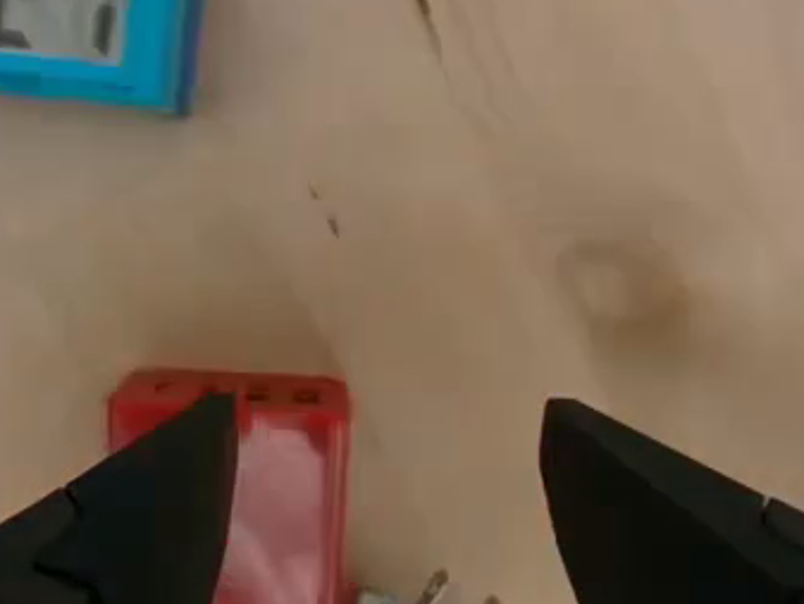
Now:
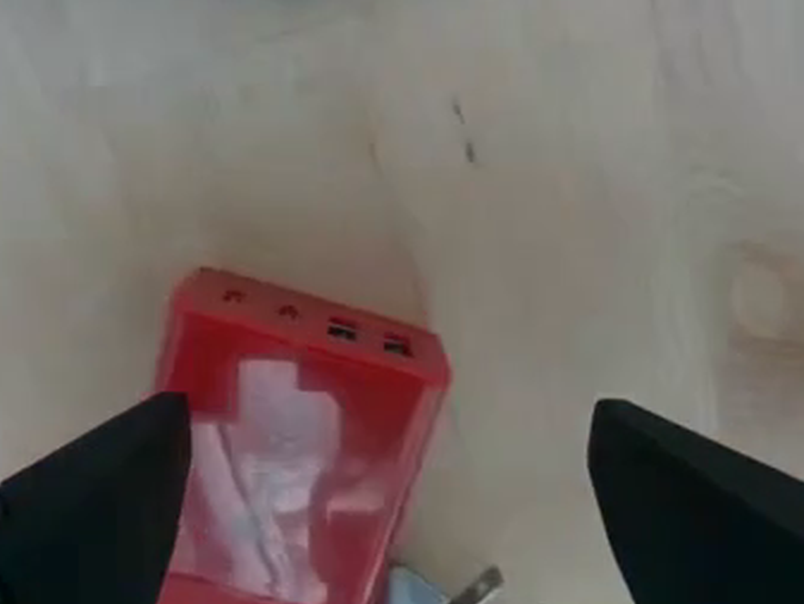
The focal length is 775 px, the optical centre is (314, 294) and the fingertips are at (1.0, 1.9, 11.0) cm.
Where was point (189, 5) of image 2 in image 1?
[76, 163]
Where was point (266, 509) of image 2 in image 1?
[234, 559]
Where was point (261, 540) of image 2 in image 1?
[237, 588]
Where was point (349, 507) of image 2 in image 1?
[298, 546]
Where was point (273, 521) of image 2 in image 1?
[243, 570]
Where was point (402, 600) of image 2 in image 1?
out of view
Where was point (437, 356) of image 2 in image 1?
[343, 398]
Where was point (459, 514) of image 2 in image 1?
[397, 529]
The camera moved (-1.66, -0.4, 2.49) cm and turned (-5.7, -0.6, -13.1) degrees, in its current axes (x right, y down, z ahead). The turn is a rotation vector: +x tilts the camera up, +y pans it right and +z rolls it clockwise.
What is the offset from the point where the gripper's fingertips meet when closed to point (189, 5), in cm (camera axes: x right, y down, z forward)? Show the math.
Same point in image 1: (76, 163)
Lens distortion: small
Without the rotation = (76, 163) rotated by (5.7, 0.6, 13.1) degrees = (124, 32)
Parallax in x = 124 - 189 = -65 px
Pixels from centre = 124 - 314 = -190 px
Depth = (focal length · move right - pixels from centre · move ahead) / parallax = (775 · (-1.66) - (-190) · 2.49) / (-65) = (-1286.5 - (-473.1)) / (-65) = -813.4 / (-65) = 12.5 cm
Right of the camera = (x - centre x) · depth / focal length = (189 - 314) · 12.5 / 775 = -2.0 cm
Down from the camera = (y - centre y) · depth / focal length = (5 - 294) · 12.5 / 775 = -4.7 cm
Offset = (right, down, depth) - fingertips = (-2.0, -4.7, 12.5) - (1.0, 1.9, 11.0) = (-3.0, -6.6, 1.5) cm
Between the fingers? no
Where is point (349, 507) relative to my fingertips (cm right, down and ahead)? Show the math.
Same point in image 1: (298, 546)
Lens distortion: small
Without the rotation = (298, 546) rotated by (5.7, 0.6, 13.1) degrees = (260, 455)
Parallax in x = 260 - 349 = -89 px
Pixels from centre = 260 - 314 = -54 px
Depth = (focal length · move right - pixels from centre · move ahead) / parallax = (775 · (-1.66) - (-54) · 2.49) / (-89) = (-1286.5 - (-134.46)) / (-89) = -1152.04 / (-89) = 12.9 cm
Right of the camera = (x - centre x) · depth / focal length = (349 - 314) · 12.9 / 775 = 0.6 cm
Down from the camera = (y - centre y) · depth / focal length = (507 - 294) · 12.9 / 775 = 3.5 cm
Offset = (right, down, depth) - fingertips = (0.6, 3.5, 12.9) - (1.0, 1.9, 11.0) = (-0.4, 1.6, 1.9) cm
Between the fingers? no
